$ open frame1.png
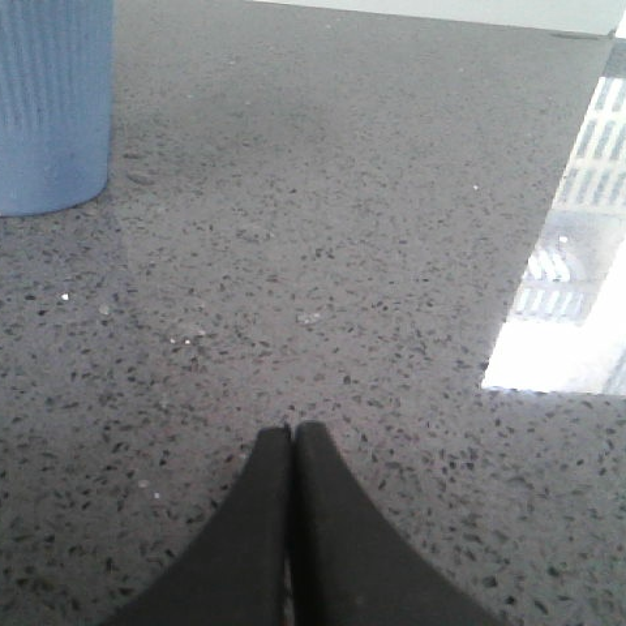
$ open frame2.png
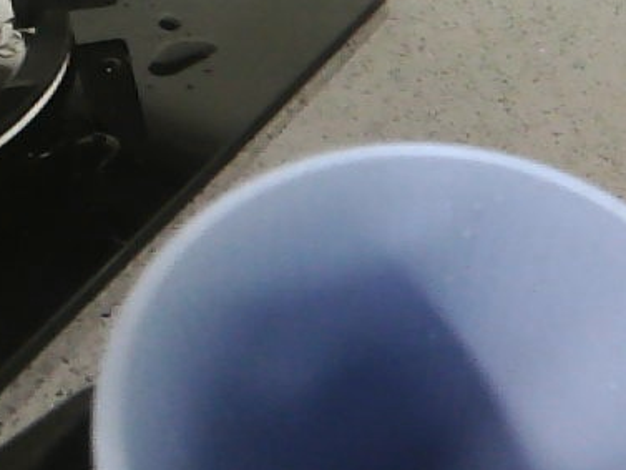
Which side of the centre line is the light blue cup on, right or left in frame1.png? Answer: left
